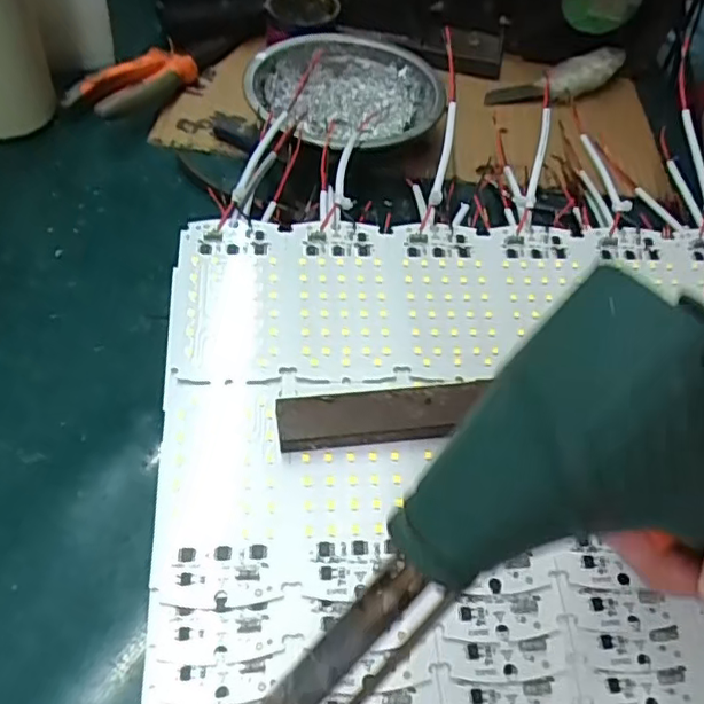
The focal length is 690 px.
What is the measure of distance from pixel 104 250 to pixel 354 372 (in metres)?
0.177

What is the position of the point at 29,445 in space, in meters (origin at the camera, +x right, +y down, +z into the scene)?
(-0.145, 0.042, 0.310)

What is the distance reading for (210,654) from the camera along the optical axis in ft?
0.776

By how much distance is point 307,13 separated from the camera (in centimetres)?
50.9

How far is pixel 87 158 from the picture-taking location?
442mm

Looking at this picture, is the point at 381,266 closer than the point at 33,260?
Yes

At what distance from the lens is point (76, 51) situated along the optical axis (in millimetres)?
479

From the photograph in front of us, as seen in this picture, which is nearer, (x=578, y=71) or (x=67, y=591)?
(x=67, y=591)

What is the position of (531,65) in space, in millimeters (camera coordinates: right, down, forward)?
(139, -222, 535)

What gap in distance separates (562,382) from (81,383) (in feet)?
0.824

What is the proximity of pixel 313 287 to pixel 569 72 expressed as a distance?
0.319m

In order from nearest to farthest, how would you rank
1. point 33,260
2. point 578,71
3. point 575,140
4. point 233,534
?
point 233,534, point 33,260, point 575,140, point 578,71

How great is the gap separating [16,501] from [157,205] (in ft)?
0.651

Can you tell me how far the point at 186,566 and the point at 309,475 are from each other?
0.057m

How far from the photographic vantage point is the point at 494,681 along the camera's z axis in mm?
243

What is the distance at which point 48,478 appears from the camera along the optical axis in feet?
0.986

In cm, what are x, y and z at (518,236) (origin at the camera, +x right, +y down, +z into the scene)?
(8.5, -5.9, 35.2)

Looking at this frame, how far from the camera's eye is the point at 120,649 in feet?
0.842

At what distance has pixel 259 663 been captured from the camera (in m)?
0.237

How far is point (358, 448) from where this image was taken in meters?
0.279

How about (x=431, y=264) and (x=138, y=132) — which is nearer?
(x=431, y=264)

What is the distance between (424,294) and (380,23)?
0.314 metres

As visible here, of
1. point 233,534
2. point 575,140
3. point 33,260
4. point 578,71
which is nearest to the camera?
point 233,534
